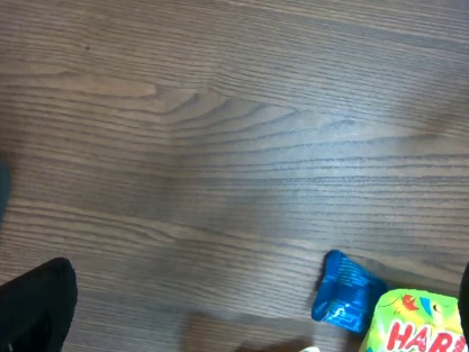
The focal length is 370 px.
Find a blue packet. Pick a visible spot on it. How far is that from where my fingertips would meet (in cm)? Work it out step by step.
Where the fingertips would meet: at (259, 280), depth ≈ 9.5 cm
Blue packet: at (353, 289), depth ≈ 31.2 cm
Ahead = object depth − fingertip depth = 31.2 − 9.5 = 21.7 cm
Right of the fingertips ≈ 7.9 cm
Down from the fingertips ≈ 8.5 cm
Distance = √(ahead² + right² + down²) = √(21.7² + 7.9² + 8.5²) = 24.6 cm
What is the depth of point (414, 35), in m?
0.353
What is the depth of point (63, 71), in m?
0.337
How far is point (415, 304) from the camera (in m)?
0.289
